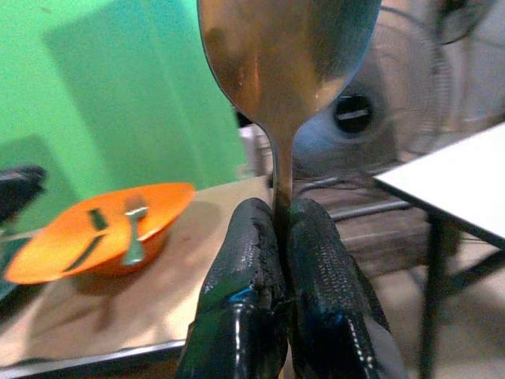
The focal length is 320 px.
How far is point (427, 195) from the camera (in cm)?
42.3
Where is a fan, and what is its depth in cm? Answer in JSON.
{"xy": [371, 136], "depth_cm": 77.3}
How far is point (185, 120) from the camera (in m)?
0.540
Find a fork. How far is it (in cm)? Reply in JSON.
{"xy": [136, 207], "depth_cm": 43.9}
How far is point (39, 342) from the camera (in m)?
0.355
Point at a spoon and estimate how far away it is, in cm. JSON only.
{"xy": [282, 57], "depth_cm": 9.0}
